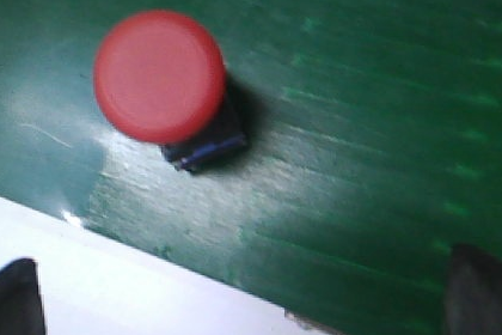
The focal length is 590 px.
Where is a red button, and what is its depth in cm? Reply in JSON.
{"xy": [159, 66], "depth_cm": 15.7}
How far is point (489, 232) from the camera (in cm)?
22.2
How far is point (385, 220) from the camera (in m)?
0.23
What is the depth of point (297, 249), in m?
0.23
